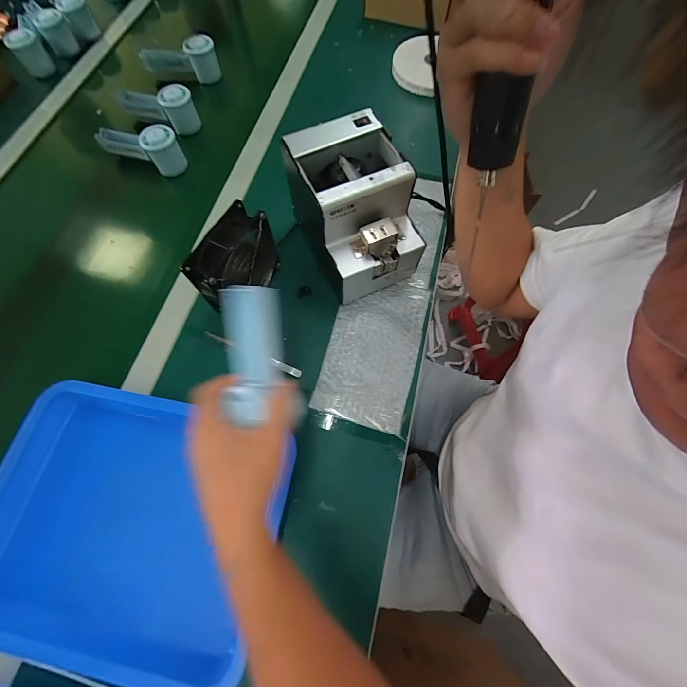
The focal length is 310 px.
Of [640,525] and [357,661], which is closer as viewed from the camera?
[640,525]

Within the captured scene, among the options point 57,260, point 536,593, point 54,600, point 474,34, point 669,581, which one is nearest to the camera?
point 669,581

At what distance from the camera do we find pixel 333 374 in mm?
427

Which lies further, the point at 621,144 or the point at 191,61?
the point at 191,61

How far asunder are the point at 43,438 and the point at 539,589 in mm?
525

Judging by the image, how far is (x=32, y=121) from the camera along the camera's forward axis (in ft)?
2.55

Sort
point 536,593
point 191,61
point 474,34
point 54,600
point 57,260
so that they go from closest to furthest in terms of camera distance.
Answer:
point 474,34 → point 536,593 → point 54,600 → point 191,61 → point 57,260

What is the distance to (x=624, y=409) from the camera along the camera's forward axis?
0.655ft

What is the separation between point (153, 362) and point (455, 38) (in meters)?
0.57

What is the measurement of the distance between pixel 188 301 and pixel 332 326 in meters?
0.26

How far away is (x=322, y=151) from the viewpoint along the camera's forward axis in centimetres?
38.4

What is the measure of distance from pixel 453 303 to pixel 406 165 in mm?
965

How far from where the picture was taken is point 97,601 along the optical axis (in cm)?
33.6

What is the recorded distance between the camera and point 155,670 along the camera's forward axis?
0.994ft

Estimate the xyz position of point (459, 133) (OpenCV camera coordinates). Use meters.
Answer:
(0.092, -0.167, 0.249)

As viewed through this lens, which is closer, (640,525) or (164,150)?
(640,525)

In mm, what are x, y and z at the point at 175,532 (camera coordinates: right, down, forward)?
(-211, 238, 395)

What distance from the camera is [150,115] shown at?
2.034 feet

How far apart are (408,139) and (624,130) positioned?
0.37 metres

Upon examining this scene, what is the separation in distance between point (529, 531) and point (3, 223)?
4.716 feet

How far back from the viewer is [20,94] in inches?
28.29

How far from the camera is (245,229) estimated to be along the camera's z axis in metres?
0.40

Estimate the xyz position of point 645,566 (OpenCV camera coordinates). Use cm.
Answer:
(15.5, 11.5, 16.1)
